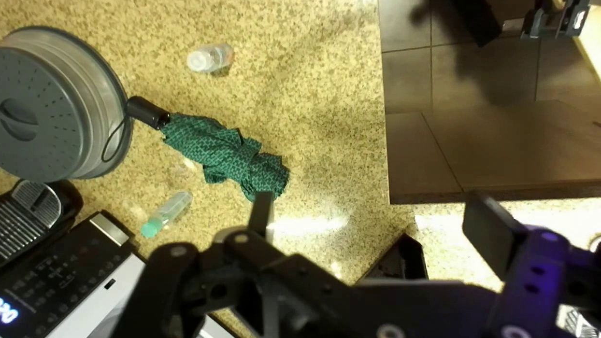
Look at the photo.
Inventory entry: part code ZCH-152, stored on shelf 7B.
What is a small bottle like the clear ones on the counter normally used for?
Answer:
It is normally used for holding a small amount of liquid.
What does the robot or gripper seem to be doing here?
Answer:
It seems to be working over a countertop, perhaps to pick up or tidy the items on it, though the exact task isn't clear.
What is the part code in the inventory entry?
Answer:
ZCH-152
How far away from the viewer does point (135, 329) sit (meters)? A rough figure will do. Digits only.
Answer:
0.08
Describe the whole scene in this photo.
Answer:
The photo looks down on a speckled beige countertop, with black gripper parts along the bottom edge. On the counter are a crumpled dark green cloth, two small clear bottles and a round container with a grey lid, next to black devices with buttons. At the upper right is a brown tiled area beyond the counter's edge.
